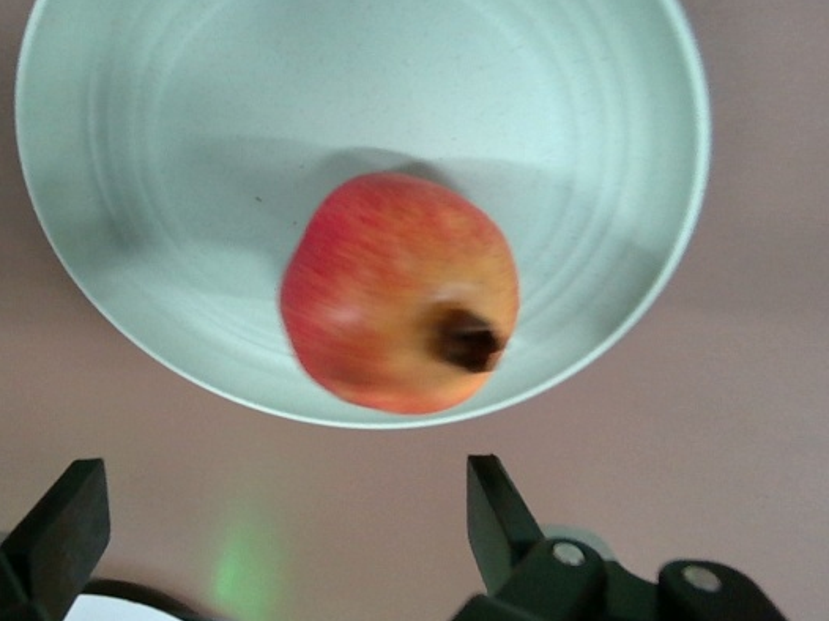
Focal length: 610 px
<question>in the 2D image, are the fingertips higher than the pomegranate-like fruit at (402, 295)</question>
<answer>Nope.</answer>
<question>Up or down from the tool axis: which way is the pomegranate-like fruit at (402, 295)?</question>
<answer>Move the gripper up.</answer>
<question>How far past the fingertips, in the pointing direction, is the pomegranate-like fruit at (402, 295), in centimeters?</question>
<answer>That'd be 1.6 centimeters.</answer>
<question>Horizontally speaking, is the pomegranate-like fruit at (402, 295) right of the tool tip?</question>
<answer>Yep</answer>
